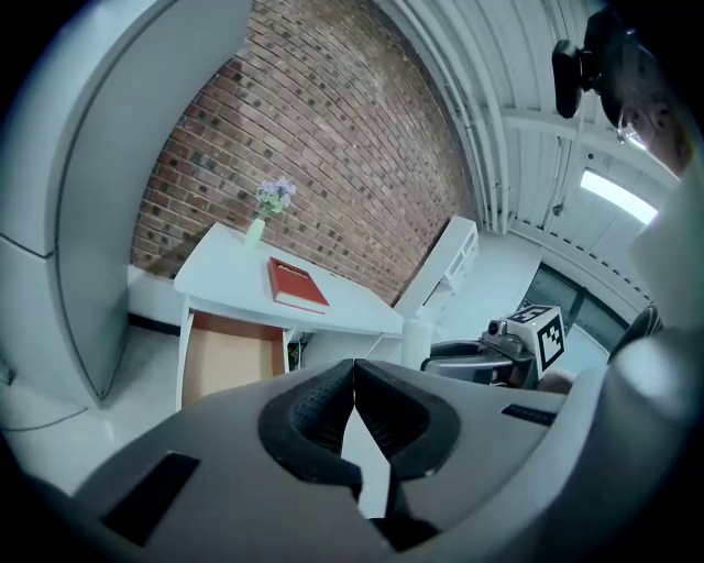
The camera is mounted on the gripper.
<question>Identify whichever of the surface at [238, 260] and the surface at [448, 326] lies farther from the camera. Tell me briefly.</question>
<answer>I'd go with the surface at [448, 326].</answer>
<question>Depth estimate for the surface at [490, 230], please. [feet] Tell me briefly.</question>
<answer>About 7.8 feet from the camera.</answer>
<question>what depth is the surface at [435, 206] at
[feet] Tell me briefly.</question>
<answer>The depth is 5.1 feet.</answer>
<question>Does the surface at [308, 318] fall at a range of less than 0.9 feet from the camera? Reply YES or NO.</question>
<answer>NO</answer>
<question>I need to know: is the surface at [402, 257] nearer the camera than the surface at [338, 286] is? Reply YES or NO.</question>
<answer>NO</answer>
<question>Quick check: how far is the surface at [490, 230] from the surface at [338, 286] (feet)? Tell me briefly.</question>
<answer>They're about 9.9 feet apart.</answer>
